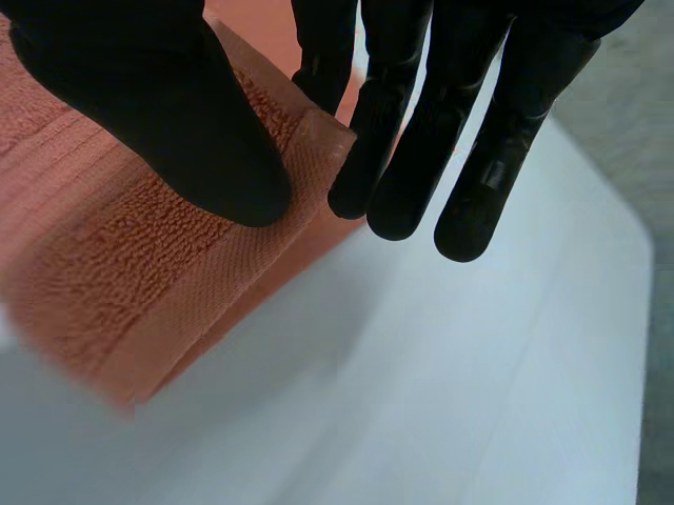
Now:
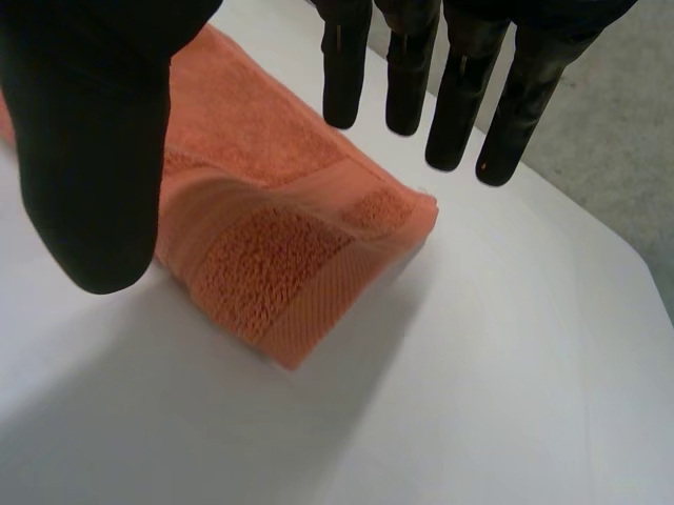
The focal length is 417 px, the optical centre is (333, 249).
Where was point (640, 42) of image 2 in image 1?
out of view
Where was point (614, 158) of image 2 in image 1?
[653, 138]
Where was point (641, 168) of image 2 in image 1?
out of view
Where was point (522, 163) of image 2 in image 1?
[562, 126]
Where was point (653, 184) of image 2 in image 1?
out of view
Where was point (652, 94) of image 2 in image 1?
out of view
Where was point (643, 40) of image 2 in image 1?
out of view
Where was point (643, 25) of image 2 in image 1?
out of view
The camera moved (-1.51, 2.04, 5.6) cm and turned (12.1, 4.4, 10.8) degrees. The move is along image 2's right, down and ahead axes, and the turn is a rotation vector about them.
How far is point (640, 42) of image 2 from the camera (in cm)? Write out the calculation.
In image 1: out of view, so can't triangulate
Depth ≈ 48.1 cm
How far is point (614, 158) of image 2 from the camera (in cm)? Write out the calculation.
In image 1: (653, 138)
Lens distortion: small
Corrected for the turn = (653, 138) rotated by (-12.1, -4.4, -10.8) degrees = (577, 182)
Disparity in x = 577 - 614 = -37 px
Pixels from centre = 577 - 333 = 244 px
Depth = (focal length * move right - pixels from centre * move ahead) / disparity = (417 * (-1.51) - 244 * 5.6) / (-37) = (-629.67 - 1366.4) / (-37) = -1996.07 / (-37) = 53.9 cm
